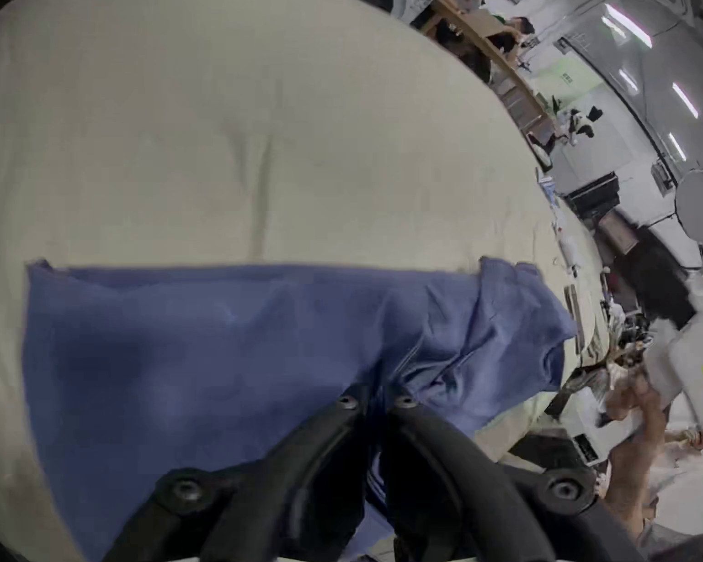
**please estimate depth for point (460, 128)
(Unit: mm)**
Roughly 370 mm

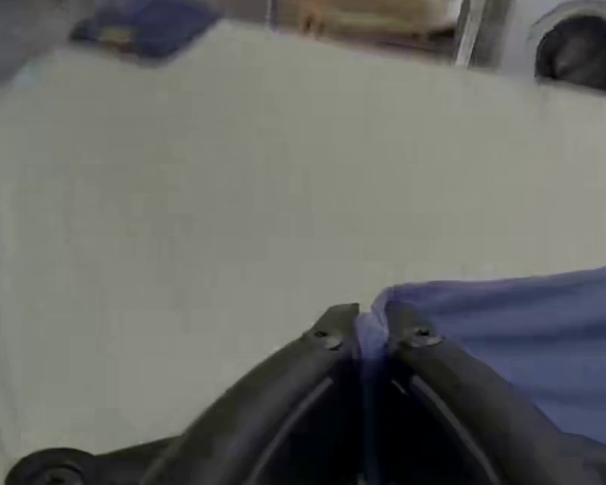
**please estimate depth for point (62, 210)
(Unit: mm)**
Roughly 482 mm

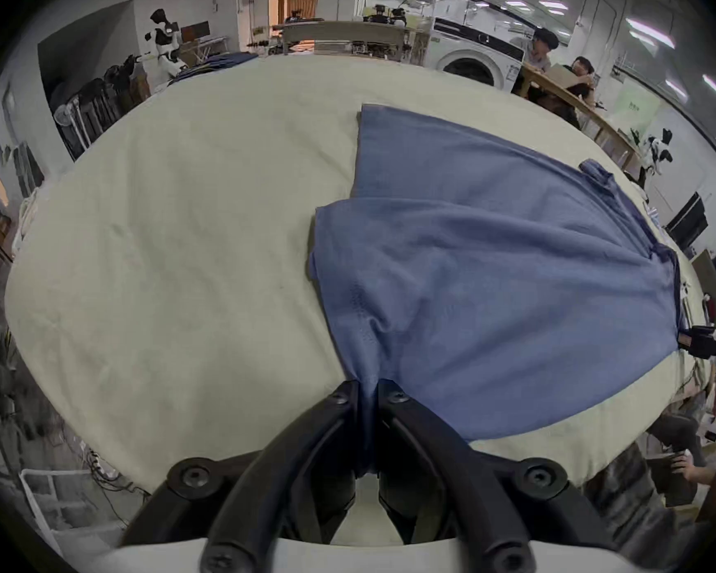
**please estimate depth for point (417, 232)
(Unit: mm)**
Roughly 181 mm

